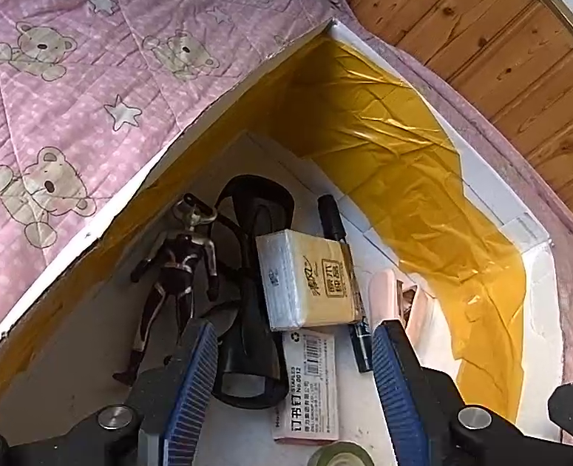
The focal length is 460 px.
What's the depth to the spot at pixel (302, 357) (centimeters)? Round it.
26
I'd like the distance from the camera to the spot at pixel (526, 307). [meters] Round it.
0.28
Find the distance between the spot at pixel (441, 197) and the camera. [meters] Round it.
0.31
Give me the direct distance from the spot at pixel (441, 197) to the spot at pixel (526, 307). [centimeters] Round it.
10
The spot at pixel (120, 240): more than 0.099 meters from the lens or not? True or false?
True
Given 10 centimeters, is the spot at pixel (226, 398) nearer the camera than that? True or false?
False
